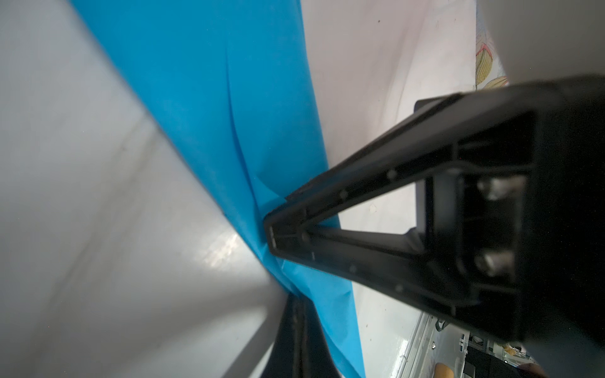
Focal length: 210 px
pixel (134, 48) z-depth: 4.9cm
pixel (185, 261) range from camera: 6.4cm
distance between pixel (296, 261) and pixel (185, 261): 3.7cm
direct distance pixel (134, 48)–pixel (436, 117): 8.2cm
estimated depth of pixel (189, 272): 6.5cm
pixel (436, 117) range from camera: 6.4cm
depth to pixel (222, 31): 6.2cm
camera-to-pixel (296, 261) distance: 7.8cm
